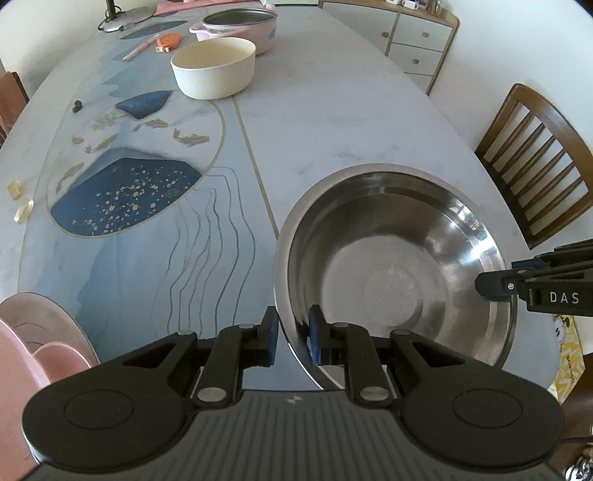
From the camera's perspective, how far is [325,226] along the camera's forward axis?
0.644 feet

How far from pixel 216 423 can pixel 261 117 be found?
328mm

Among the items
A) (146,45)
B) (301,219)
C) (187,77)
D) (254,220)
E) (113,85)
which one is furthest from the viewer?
(146,45)

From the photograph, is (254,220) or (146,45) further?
(146,45)

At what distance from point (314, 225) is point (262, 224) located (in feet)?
0.229

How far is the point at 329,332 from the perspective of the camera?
0.107m

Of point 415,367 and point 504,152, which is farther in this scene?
point 504,152

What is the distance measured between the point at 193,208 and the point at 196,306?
9.4cm

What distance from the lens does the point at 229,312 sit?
0.678ft

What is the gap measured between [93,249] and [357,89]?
402mm

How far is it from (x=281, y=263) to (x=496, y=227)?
0.895ft

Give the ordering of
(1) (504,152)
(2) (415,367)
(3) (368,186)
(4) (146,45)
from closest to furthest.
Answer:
1. (2) (415,367)
2. (3) (368,186)
3. (4) (146,45)
4. (1) (504,152)

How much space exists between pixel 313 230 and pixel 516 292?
157 millimetres

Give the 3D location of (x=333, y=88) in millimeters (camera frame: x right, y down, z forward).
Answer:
(58, -231, 356)

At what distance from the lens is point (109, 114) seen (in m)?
0.312

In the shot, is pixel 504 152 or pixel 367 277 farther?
pixel 504 152

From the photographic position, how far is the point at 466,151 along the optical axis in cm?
32.3

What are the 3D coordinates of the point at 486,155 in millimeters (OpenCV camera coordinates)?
(732, -346, 826)

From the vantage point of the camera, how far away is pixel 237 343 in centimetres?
8.7

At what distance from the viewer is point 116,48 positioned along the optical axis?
0.445 m

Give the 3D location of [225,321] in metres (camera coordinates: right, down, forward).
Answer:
(-0.052, 0.058, 0.203)

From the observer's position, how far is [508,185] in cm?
77.3

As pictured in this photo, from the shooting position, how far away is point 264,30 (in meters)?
0.339
